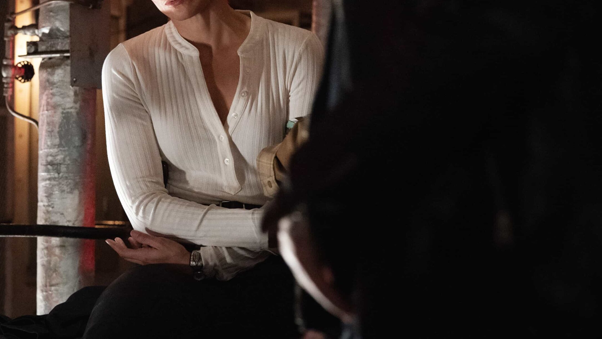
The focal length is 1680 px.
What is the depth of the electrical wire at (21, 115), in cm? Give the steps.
Opposite edges: (5, 101), (37, 128)
Physical span ≈ 9.2 cm
Span in pixels = √((37 − 5)² + (128 − 101)²) = 42 px
Depth = focal length × physical span / span in pixels = 1680 × 9.2 / 42 = 368.0 cm
